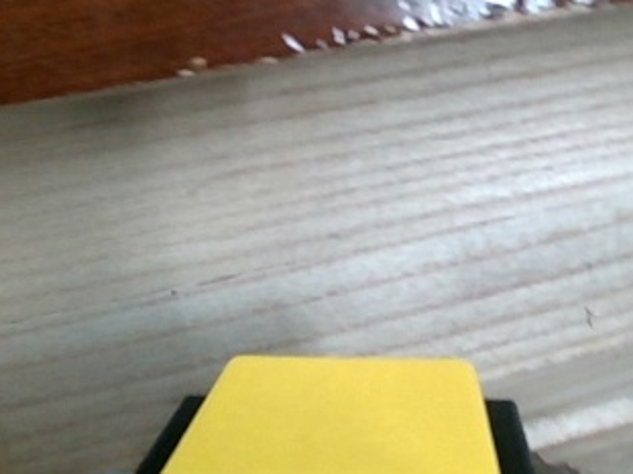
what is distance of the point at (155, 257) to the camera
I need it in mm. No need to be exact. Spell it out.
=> two hundred sixty-five millimetres
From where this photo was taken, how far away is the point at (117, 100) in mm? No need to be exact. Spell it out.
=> two hundred fifty-seven millimetres
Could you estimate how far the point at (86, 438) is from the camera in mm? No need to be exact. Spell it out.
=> two hundred seventy-three millimetres
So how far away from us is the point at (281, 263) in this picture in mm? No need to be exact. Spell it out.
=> two hundred sixty-seven millimetres
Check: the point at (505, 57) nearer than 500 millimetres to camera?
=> yes
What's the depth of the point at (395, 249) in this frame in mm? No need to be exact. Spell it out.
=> two hundred sixty-eight millimetres
